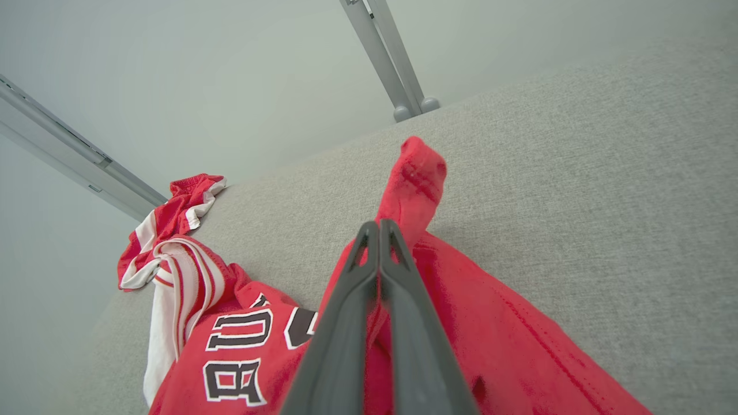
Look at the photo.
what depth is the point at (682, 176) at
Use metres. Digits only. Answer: 0.159
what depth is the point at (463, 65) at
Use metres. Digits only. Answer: 0.569
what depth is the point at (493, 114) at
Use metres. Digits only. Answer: 0.282
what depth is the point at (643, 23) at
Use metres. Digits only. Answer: 0.459
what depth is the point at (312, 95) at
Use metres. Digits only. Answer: 0.683
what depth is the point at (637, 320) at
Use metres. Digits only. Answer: 0.130
